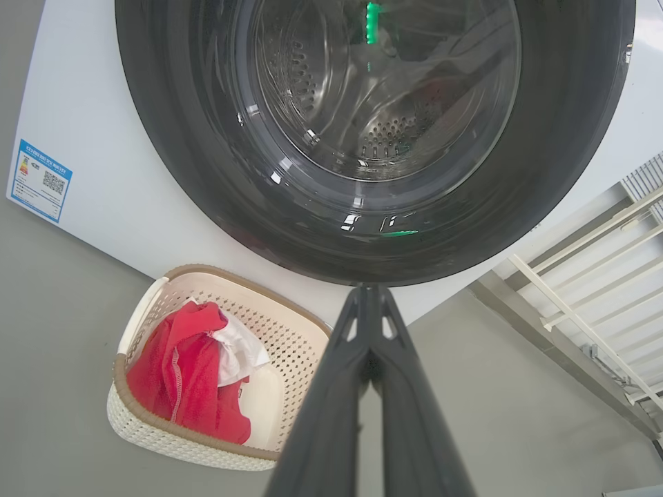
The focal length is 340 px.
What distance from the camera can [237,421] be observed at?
46.0cm

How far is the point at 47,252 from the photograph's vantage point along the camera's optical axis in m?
0.519

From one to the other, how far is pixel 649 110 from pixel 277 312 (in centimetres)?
56.6

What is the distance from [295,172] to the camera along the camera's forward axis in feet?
1.499

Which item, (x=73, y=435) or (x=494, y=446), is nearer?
(x=73, y=435)

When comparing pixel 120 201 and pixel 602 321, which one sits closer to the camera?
pixel 120 201

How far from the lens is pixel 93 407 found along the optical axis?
1.430ft

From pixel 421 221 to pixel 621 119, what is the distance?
25.5 centimetres

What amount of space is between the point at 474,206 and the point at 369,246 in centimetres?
14.2

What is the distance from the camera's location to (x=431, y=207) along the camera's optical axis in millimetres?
415

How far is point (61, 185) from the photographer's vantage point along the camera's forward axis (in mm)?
498

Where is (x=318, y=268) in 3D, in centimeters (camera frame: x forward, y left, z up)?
(46.6, 1.6, -2.7)

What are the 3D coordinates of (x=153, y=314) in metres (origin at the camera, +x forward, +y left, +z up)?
(0.422, 0.209, -0.078)

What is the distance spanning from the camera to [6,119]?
0.600m

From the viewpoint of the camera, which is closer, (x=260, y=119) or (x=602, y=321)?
(x=260, y=119)

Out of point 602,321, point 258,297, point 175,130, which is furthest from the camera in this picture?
point 602,321

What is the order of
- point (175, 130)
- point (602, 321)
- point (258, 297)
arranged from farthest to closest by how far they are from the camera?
1. point (602, 321)
2. point (258, 297)
3. point (175, 130)

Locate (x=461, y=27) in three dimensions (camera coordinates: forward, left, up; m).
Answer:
(0.327, -0.135, 0.231)

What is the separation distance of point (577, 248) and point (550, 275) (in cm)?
18.2

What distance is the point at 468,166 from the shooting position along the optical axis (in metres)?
0.386

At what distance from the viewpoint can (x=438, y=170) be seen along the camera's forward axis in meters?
0.416

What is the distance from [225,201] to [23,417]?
0.323m

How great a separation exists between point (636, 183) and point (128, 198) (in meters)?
1.611
